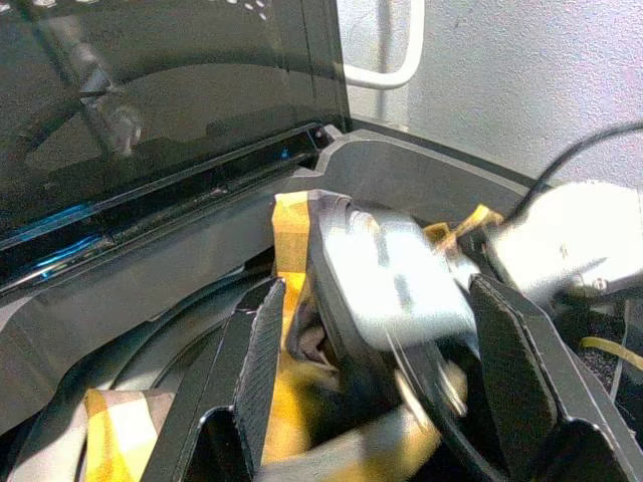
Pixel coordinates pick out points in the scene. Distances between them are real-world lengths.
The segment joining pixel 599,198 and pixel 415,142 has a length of 22.3 cm.
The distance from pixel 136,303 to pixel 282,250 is 12.2 cm.
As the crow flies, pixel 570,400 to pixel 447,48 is 73.4 cm.
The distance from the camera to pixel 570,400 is 6.6 cm.
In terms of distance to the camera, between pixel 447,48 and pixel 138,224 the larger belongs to pixel 447,48.
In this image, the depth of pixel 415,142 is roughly 38.8 cm.
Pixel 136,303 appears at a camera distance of 31.5 cm.
